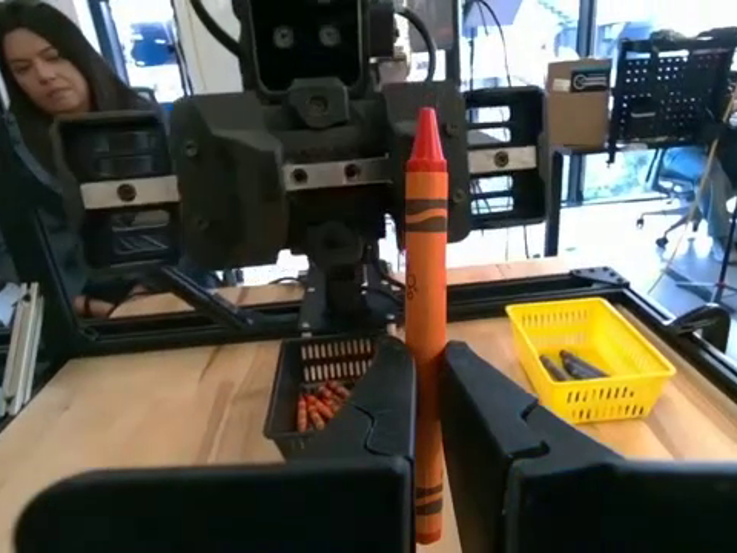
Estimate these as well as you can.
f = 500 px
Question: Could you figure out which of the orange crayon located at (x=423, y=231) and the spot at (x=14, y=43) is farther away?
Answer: the spot at (x=14, y=43)

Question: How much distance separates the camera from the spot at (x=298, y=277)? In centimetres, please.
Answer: approximately 81.0 centimetres

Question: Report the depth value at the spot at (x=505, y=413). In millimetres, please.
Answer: approximately 71 millimetres

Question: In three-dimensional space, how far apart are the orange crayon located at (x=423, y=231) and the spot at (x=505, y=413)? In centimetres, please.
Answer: approximately 3.9 centimetres

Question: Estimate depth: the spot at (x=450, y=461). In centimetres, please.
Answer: approximately 8.6 centimetres

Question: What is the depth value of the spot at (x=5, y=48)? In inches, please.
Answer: approximately 42.1 inches

